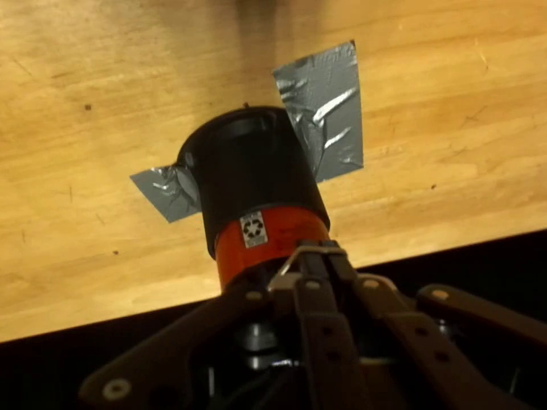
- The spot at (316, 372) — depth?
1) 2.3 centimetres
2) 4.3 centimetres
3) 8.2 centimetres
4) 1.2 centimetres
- 3)
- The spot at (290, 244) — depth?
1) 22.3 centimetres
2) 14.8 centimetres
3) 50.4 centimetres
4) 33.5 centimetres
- 1)
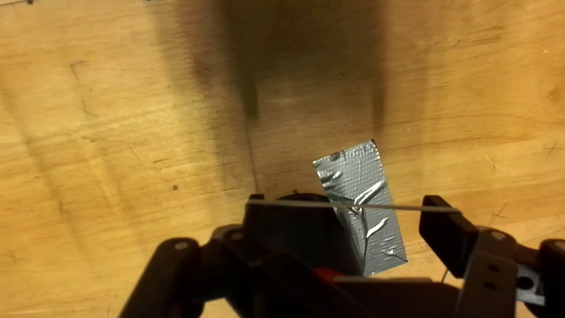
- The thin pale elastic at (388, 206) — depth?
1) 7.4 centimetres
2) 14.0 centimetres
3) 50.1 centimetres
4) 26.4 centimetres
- 4)
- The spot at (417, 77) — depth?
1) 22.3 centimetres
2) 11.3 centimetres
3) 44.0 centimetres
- 1)
